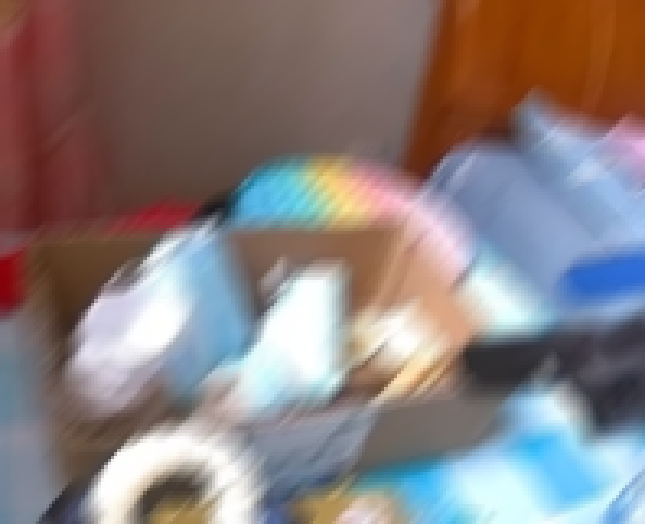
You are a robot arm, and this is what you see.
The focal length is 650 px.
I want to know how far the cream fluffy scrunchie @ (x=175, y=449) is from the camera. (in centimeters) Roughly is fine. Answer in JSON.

{"value_cm": 14}

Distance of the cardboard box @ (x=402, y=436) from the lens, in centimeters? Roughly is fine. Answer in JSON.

{"value_cm": 31}

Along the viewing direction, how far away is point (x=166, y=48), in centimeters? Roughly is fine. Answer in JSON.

{"value_cm": 106}

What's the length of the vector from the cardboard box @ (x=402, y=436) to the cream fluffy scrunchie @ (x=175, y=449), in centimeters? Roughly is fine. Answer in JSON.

{"value_cm": 19}

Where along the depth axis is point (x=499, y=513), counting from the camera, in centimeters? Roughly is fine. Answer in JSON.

{"value_cm": 32}

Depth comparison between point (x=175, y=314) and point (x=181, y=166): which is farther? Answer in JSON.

{"value": "point (x=181, y=166)"}

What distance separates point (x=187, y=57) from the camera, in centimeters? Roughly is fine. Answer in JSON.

{"value_cm": 109}

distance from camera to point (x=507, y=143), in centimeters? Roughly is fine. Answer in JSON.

{"value_cm": 122}

